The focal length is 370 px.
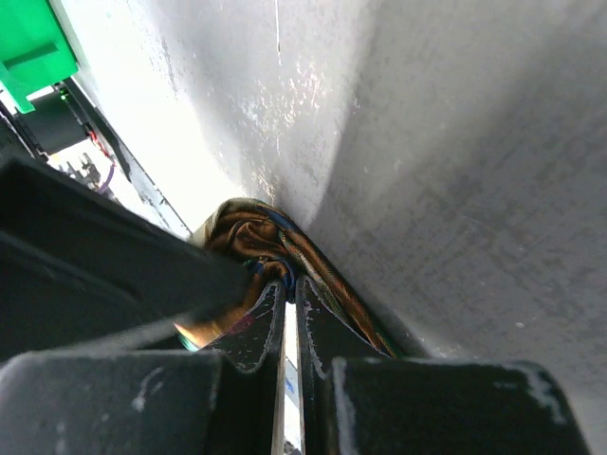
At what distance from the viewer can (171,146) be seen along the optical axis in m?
0.222

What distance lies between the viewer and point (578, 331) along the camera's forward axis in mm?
62

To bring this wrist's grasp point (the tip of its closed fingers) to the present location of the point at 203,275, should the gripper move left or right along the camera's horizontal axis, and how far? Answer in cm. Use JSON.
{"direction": "left", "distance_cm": 2.8}

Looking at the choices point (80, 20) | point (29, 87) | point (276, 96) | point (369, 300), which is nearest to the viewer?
point (276, 96)

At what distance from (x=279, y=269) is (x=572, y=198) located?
0.313ft

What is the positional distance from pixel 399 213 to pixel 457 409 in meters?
0.056

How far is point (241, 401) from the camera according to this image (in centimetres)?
4.1

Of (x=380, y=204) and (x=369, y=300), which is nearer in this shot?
(x=380, y=204)

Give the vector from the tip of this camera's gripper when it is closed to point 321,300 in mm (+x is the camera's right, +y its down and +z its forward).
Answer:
(9, 1, -37)

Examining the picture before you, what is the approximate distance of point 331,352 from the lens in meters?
0.076

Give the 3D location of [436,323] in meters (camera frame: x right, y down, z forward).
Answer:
(0.035, 0.024, 0.096)

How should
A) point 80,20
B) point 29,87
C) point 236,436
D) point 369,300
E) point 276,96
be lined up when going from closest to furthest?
point 236,436 → point 276,96 → point 369,300 → point 80,20 → point 29,87

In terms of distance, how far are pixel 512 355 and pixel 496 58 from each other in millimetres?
62

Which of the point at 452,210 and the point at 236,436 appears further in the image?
the point at 452,210

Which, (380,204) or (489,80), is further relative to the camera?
(380,204)

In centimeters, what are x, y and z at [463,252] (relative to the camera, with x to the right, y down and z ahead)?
(3.2, 0.4, 7.4)

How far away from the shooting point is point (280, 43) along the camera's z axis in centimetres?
8.4

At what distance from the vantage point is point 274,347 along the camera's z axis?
8.2 centimetres

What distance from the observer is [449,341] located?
0.096 m

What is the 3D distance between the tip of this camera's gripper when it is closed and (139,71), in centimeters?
13.4

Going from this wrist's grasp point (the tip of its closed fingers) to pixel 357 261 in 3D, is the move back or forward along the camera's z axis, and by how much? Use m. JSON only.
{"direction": "back", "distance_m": 0.037}

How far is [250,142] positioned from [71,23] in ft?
0.751

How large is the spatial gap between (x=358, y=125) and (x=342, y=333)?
0.157ft

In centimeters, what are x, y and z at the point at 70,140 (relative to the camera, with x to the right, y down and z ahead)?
(-28.1, -10.9, 44.4)

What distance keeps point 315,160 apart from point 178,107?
9.9 centimetres

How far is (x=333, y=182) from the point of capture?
0.323ft

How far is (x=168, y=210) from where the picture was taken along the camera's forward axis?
1.226 ft
